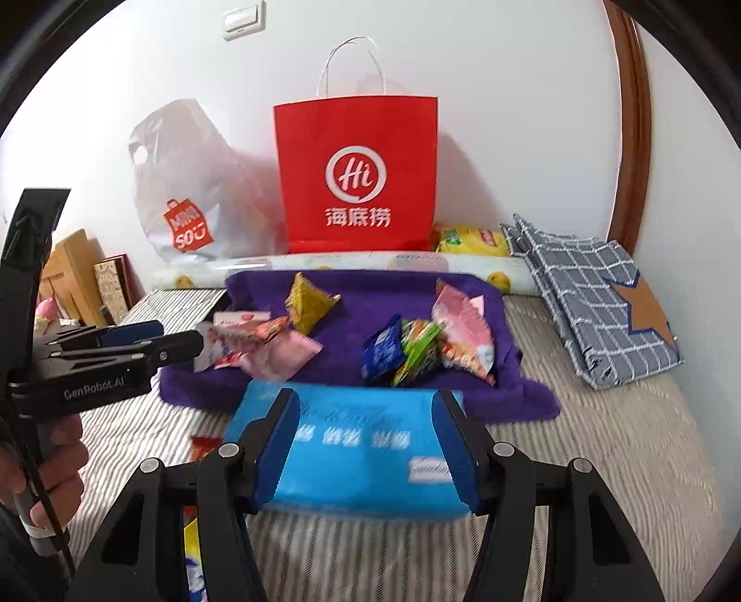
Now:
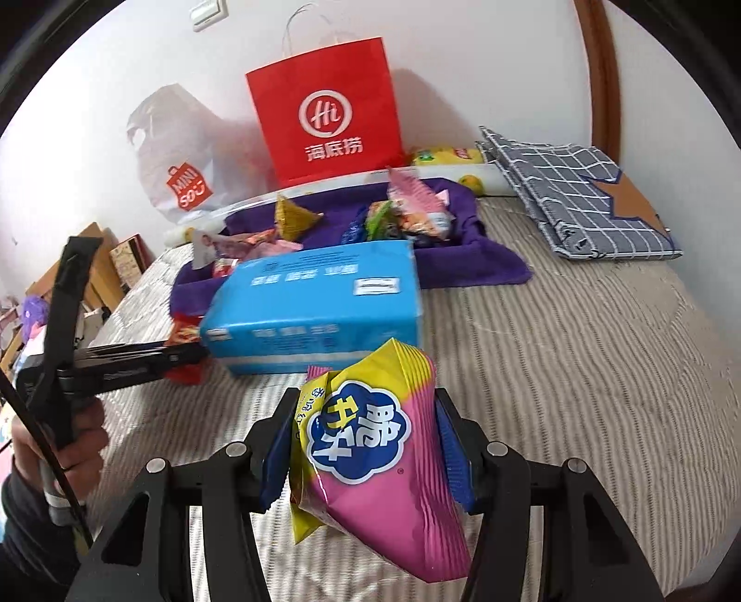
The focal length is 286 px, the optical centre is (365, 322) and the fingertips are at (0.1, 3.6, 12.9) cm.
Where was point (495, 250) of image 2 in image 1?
[535, 393]
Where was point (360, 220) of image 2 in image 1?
[395, 334]
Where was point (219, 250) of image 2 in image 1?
[227, 347]
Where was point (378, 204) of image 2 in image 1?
[421, 325]
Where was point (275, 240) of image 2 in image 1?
[288, 331]
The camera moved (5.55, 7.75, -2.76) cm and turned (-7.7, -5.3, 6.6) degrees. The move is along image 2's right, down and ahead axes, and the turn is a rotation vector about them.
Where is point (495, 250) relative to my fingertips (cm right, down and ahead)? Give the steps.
Same point in image 1: (535, 393)
Lens distortion: too large to triangulate
Depth: about 23.1 cm
Right of the camera: about 11.6 cm
Down from the camera: about -6.4 cm
Offset = (right, down, depth) - fingertips = (11.6, -6.4, 23.1) - (0.1, 3.6, 12.9) = (11.5, -10.0, 10.2) cm
Would closing now pinch that exact spot? no
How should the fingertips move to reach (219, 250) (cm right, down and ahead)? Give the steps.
Same point in image 1: (227, 347)
Lens distortion: too large to triangulate
Depth: about 26.4 cm
Right of the camera: about -15.2 cm
Down from the camera: about -7.5 cm
Offset = (right, down, depth) - fingertips = (-15.2, -7.5, 26.4) - (0.1, 3.6, 12.9) = (-15.3, -11.1, 13.5) cm
Would closing now pinch that exact spot? no
